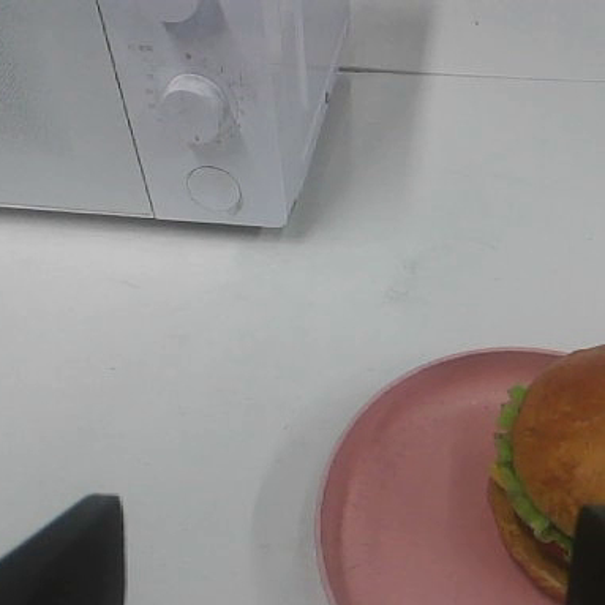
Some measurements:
**Question:** How far apart sideways are the gripper tips and the microwave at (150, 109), and in what direction? Report lengths in centimetres. A rough figure will do. Format: JSON Use signs: + is left.
**Answer:** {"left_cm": 12}

**Question:** How far apart sideways are the gripper tips and the round button at (214, 188), and in what direction? Report lengths in centimetres. A rough figure will do. Format: JSON Count left as positive.
**Answer:** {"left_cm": 8}

**Question:** Would the jaws have to travel up or down in the wrist-cam image to be aimed directly at the microwave? Format: JSON
**Answer:** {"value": "up"}

**Question:** Estimate how much forward motion is left before the fingertips come level with the microwave. Report lengths in centimetres. A rough figure will do. Format: JSON
**Answer:** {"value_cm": 40}

